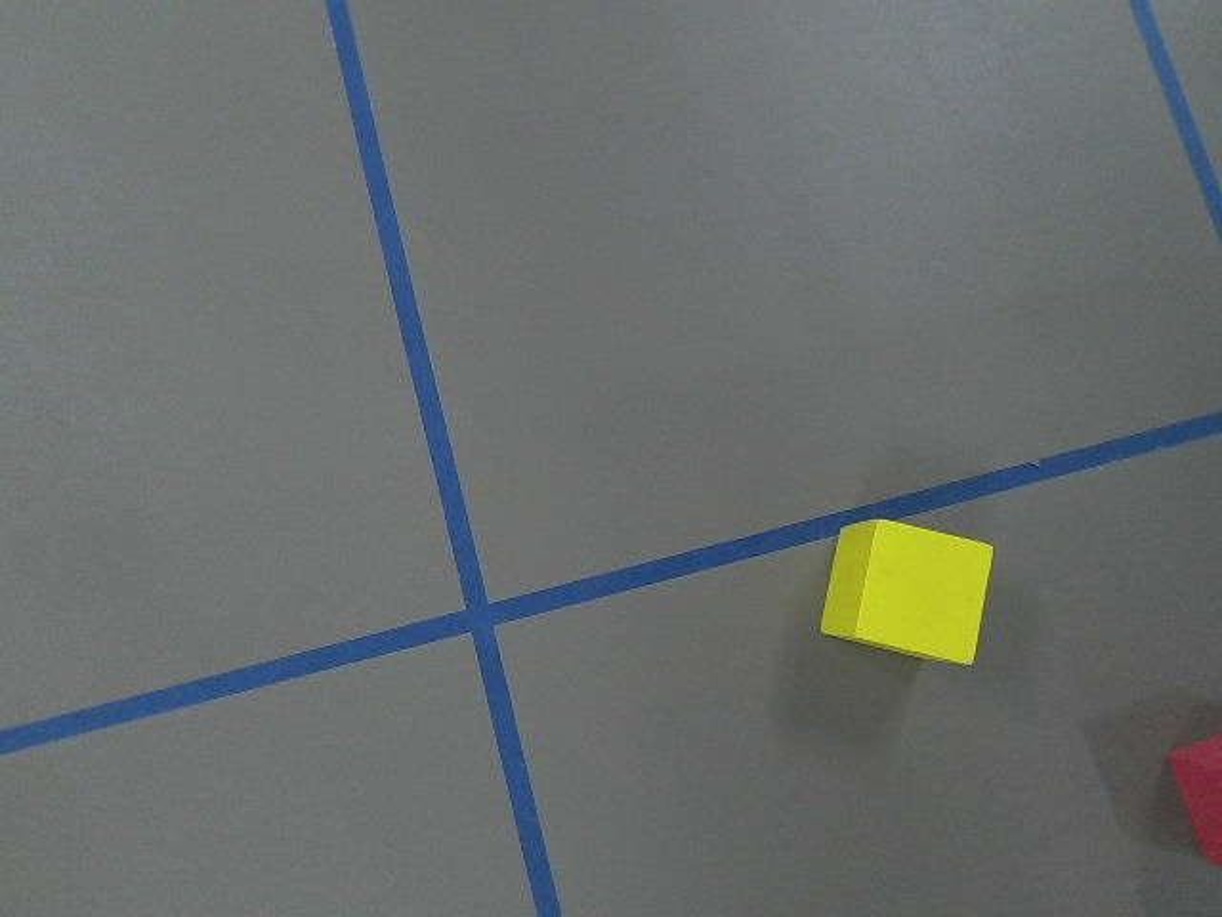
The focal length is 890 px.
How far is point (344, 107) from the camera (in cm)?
42.6
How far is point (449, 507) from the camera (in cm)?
40.2
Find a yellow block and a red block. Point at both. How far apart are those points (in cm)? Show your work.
Yellow block: at (905, 593), depth ~ 35.6 cm
Red block: at (1194, 763), depth ~ 38.3 cm
Offset across the image ~ 15.7 cm
Depth offset = 38.3 - 35.6 = 2.7 cm
Straight-line distance = sqrt(offset across the image**2 + depth offset**2) = sqrt(15.7**2 + 2.7**2) = 15.9 cm
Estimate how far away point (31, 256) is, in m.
0.410
